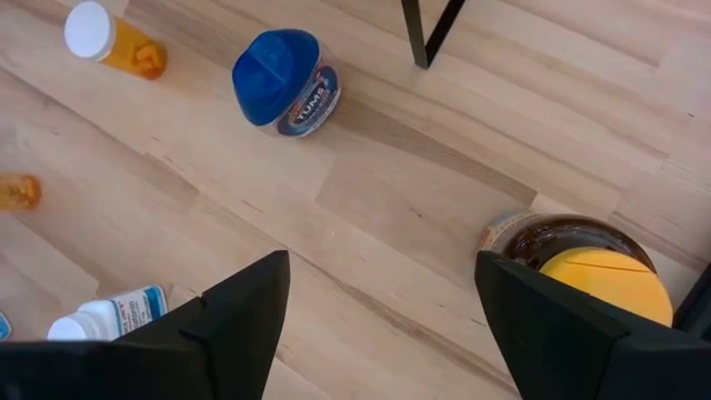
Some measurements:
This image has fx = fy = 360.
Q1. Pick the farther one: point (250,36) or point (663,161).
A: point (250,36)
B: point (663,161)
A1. A

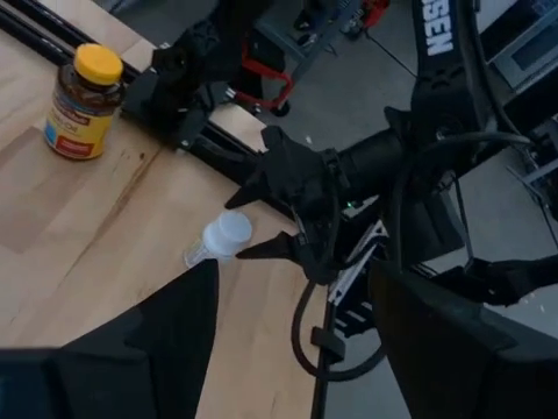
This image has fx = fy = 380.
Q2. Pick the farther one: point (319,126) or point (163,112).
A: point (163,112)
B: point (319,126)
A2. B

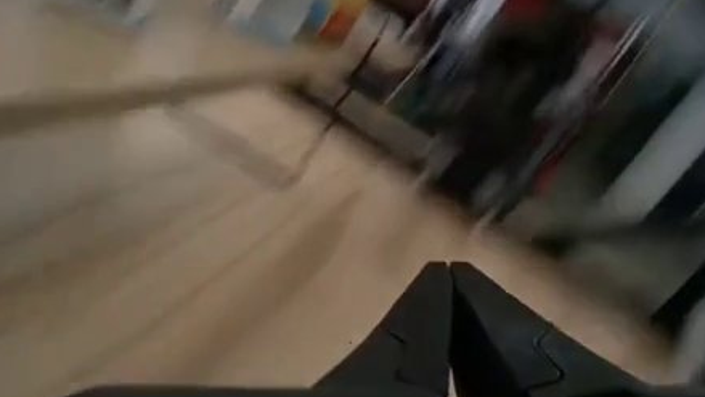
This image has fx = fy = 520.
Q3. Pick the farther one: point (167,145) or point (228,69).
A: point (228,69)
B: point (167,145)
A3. B

